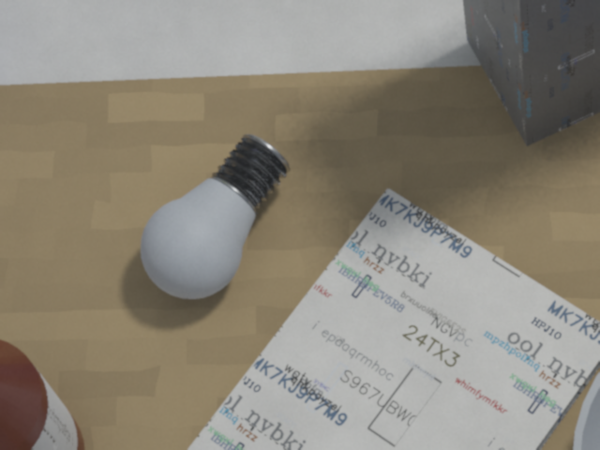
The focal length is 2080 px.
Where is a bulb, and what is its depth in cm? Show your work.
Pixel: (211, 222)
Opposite edges: (155, 284), (282, 156)
Apparent size = √((282 − 155)² + (284 − 156)²) = 180 px
Actual size ≈ 7.6 cm
Distance = focal length × actual size ÷ apparent size = 2080 × 7.6 ÷ 180 = 87.8 cm
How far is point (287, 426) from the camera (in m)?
0.854
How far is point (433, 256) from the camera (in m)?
0.874
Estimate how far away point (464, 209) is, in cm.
89.2
